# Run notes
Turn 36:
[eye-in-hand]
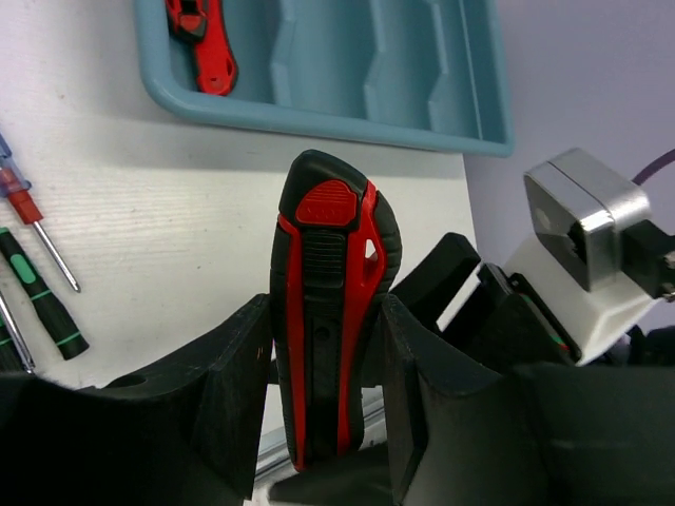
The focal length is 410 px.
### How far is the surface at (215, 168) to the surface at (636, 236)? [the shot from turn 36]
About 13.2 in.

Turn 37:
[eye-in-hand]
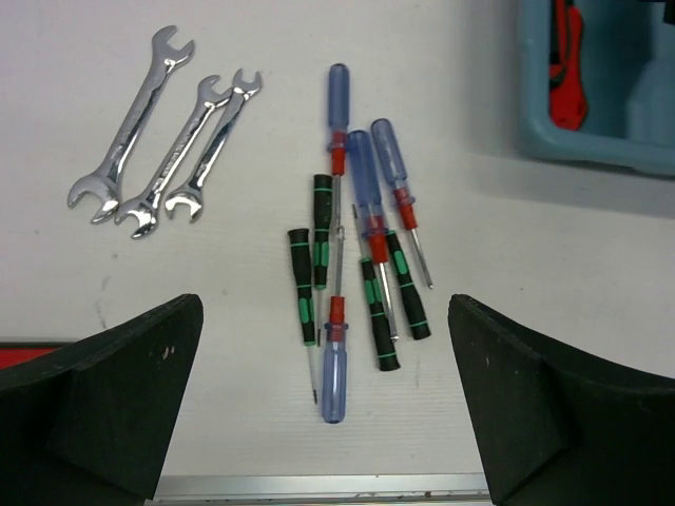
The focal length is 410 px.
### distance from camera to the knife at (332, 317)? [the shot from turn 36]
About 5.6 in.

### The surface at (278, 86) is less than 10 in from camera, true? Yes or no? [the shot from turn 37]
No.

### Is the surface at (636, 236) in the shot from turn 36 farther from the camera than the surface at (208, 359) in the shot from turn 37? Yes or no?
No.

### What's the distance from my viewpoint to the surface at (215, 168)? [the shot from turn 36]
About 15.0 in.

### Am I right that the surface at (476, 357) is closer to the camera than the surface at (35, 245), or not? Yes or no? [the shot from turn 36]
Yes.

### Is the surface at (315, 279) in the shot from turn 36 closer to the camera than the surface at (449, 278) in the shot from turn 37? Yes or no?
Yes.

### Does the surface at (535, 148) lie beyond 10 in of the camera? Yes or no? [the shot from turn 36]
Yes.

